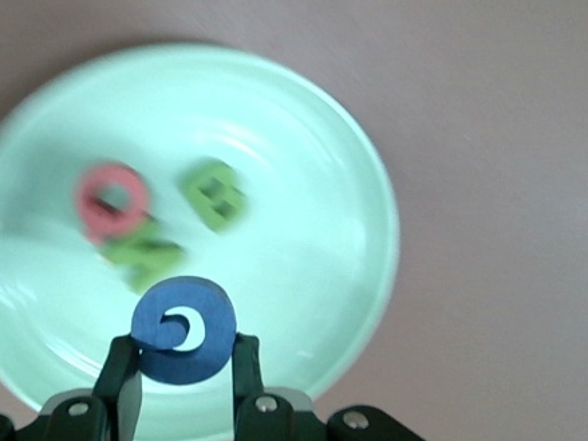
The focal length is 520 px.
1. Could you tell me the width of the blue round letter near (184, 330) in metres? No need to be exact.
0.03 meters
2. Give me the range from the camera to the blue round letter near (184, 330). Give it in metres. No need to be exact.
0.15 meters
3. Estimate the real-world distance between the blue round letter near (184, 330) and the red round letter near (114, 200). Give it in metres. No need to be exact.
0.10 meters
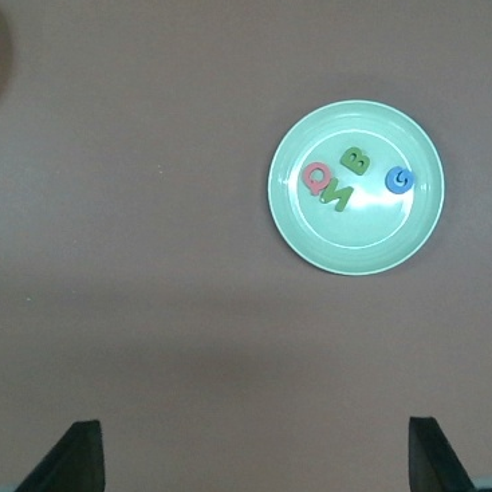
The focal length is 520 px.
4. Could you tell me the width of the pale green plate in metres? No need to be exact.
0.20 meters
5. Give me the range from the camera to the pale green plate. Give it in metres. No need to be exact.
0.60 meters
